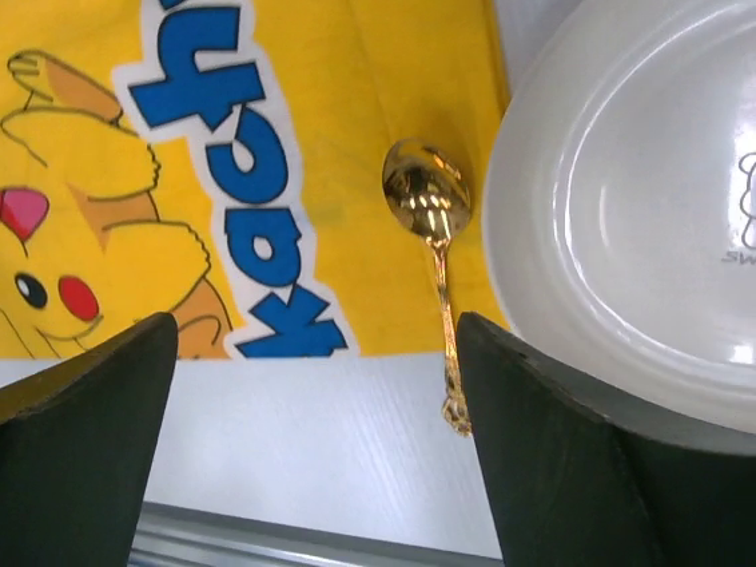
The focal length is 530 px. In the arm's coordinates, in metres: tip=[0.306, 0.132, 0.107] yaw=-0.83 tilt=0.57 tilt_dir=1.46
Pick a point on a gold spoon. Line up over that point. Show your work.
Gold spoon: at (433, 213)
Spot straight below the gripper: (393, 220)
Gap right in the image ≈ 0.016 m
Gap up in the image ≈ 0.006 m
Image right, in the arm's axes = (cos(yaw), sin(yaw)) = (cos(-0.83), sin(-0.83)) = (0.675, -0.738)
Image up, in the arm's axes = (-sin(yaw), cos(yaw)) = (0.738, 0.675)
Move = gap right × image right + gap up × image up = 0.016 × (0.675, -0.738) + 0.006 × (0.738, 0.675) = (0.015, -0.008) m
New position = tip + move = (0.306, 0.132) + (0.015, -0.008) = (0.321, 0.124) m
Distance to move = √(0.015² + (-0.008)²) = 0.017 m
Lined up before the move (within 0.02 m)? 0.017 < 0.02, so yes
